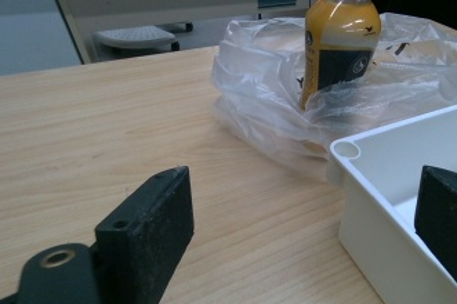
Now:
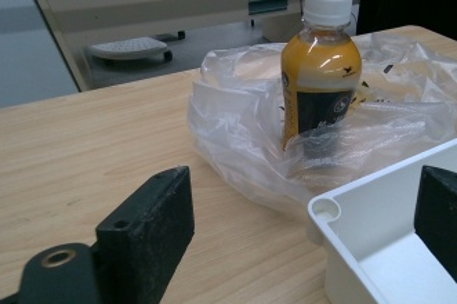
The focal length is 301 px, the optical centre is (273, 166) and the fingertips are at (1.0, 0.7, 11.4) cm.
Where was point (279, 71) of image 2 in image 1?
[300, 38]
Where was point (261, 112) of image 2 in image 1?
[283, 73]
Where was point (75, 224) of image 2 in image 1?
[100, 174]
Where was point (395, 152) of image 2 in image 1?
[411, 108]
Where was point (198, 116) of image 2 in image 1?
[223, 73]
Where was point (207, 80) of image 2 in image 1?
[233, 42]
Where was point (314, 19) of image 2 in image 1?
out of view
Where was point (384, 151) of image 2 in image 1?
[401, 105]
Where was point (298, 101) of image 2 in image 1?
[320, 59]
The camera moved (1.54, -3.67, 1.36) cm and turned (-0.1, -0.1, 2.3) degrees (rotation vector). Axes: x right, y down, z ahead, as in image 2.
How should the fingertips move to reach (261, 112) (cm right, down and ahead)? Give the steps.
In image 1: (283, 73)
Lens distortion: small
Corrected for the turn = (283, 73) rotated by (0.1, 0.1, -2.3) degrees = (280, 72)
Shift in y = 72 - 112 = -40 px
Pixels from centre = 72 - 166 = -94 px
Depth = (focal length · move down - pixels from centre · move ahead) / shift = (301 · (-3.67) - (-94) · 1.36) / (-40) = (-1104.67 - (-127.84)) / (-40) = -976.83 / (-40) = 24.4 cm
Right of the camera = (x - centre x) · depth / focal length = (261 - 273) · 24.4 / 301 = -1.0 cm
Down from the camera = (y - centre y) · depth / focal length = (112 - 166) · 24.4 / 301 = -4.4 cm
From the fingertips = (right, down, depth) - fingertips = (-1.0, -4.4, 24.4) - (1.0, 0.7, 11.4) = (-2.0, -5.1, 13.0) cm
Is that point where the fingertips would close? no
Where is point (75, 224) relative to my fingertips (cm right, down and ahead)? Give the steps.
In image 1: (100, 174)
Lens distortion: small
Corrected for the turn = (100, 174) rotated by (0.1, 0.1, -2.3) degrees = (101, 180)
Shift in y = 180 - 224 = -44 px
Pixels from centre = 180 - 166 = 14 px
Depth = (focal length · move down - pixels from centre · move ahead) / shift = (301 · (-3.67) - 14 · 1.36) / (-44) = (-1104.67 - 19.04) / (-44) = -1123.71 / (-44) = 25.5 cm
Right of the camera ≈ -17.0 cm
Down from the camera ≈ 5.0 cm
From the fingertips = (right, down, depth) - fingertips = (-17.0, 5.0, 25.5) - (1.0, 0.7, 11.4) = (-18.0, 4.3, 14.1) cm
Is that point where the fingertips would close? no
